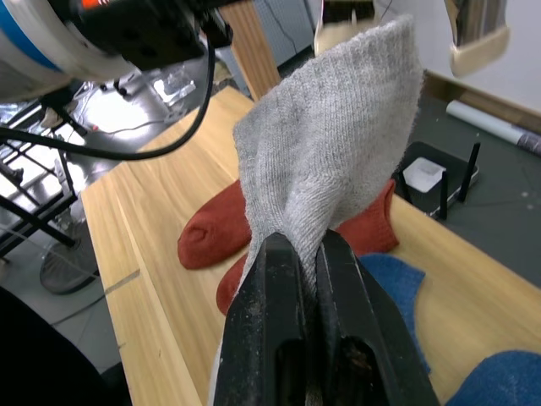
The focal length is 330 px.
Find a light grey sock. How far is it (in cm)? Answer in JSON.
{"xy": [322, 141], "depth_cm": 9.1}
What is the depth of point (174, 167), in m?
0.463
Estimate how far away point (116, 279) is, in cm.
37.3
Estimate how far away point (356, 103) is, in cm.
8.7
